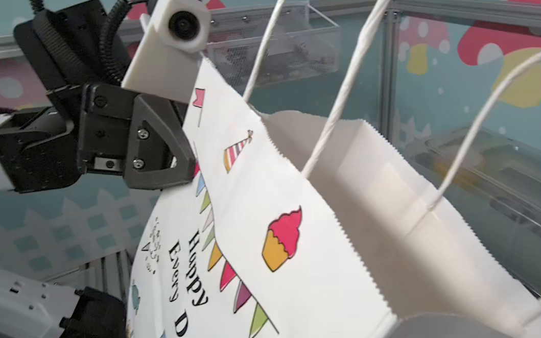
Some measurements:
the point at column 13, row 297 range from camera: 463 millimeters
the point at column 269, row 293 depth (from camera): 125 millimeters
proximity winner the point at column 261, row 274 vs the point at column 516, row 94: The point at column 261, row 274
the point at column 261, row 274 to the point at column 516, row 94 dist: 702 millimeters
closer to camera (the point at column 444, row 87 vs the point at column 202, row 19): The point at column 202, row 19
the point at column 433, row 30 distance to camera: 764 millimeters
3D distance between the point at column 13, row 297 and the point at column 202, row 19: 399 millimeters
